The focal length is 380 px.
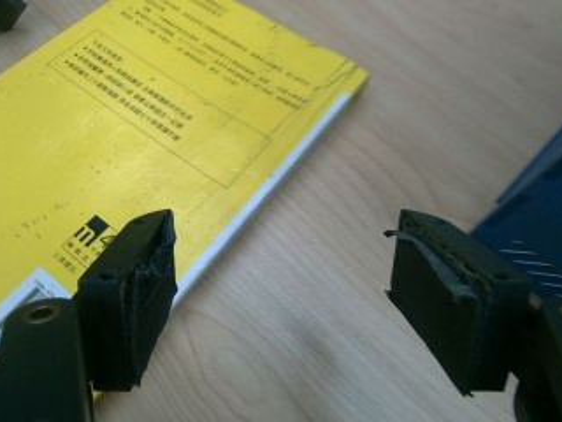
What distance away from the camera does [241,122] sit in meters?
0.18

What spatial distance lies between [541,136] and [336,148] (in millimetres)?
114

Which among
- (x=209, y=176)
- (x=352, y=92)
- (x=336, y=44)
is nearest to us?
(x=209, y=176)

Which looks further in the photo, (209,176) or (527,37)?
(527,37)

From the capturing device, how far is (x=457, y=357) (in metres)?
0.08

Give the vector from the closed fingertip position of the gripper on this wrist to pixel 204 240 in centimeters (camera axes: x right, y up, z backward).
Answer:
(-3.2, -0.6, -4.3)

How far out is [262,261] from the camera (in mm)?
168

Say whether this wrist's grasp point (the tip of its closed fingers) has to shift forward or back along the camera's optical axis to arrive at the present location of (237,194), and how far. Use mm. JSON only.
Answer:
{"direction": "forward", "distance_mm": 55}

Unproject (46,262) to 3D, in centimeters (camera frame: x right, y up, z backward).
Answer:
(-9.3, -2.1, -14.4)

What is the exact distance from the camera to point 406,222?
94mm

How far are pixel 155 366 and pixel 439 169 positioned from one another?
0.16 meters

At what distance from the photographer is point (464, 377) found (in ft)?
0.25

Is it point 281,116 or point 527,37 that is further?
point 527,37

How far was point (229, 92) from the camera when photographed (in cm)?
19.1

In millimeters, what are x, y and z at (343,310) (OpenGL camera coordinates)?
(26, -41, -162)

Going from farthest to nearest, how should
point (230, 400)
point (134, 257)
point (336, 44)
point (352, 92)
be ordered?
1. point (336, 44)
2. point (352, 92)
3. point (230, 400)
4. point (134, 257)

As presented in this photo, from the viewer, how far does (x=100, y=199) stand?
0.519ft

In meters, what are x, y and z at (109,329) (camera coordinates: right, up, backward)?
(-0.030, -0.021, -0.064)

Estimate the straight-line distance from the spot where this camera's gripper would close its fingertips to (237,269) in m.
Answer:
0.06

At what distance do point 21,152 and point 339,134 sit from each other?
0.15 metres

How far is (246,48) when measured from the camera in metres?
0.21

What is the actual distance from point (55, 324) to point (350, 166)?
0.526 ft

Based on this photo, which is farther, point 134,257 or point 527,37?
point 527,37

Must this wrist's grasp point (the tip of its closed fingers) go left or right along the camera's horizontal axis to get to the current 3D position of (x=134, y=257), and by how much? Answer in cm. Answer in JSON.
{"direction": "left", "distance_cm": 2.8}

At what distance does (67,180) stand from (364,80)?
0.16m

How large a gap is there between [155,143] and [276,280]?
0.275 feet

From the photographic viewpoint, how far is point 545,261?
156mm
